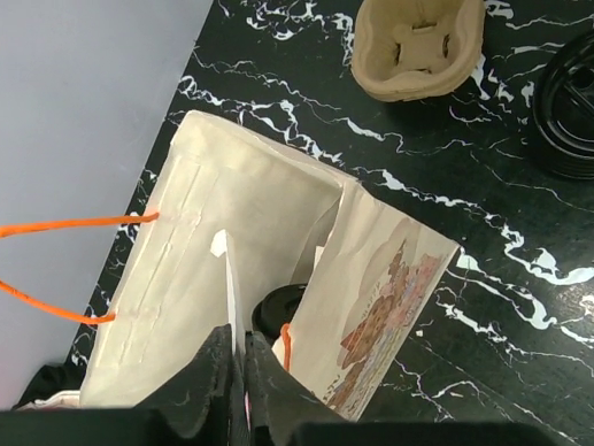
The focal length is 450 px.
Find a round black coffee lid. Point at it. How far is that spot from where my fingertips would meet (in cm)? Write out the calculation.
Where the fingertips would meet: pixel (242, 338), depth ≈ 14.9 cm
Round black coffee lid: pixel (572, 140), depth ≈ 31.5 cm
Forward = object depth - fingertip depth = 31.5 - 14.9 = 16.6 cm
Right of the fingertips ≈ 23.2 cm
Down from the fingertips ≈ -11.8 cm
Distance = √(forward² + right² + down²) = √(16.6² + 23.2² + (-11.8)²) = 30.9 cm
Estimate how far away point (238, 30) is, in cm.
57.3
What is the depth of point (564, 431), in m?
0.372
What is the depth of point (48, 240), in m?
0.600
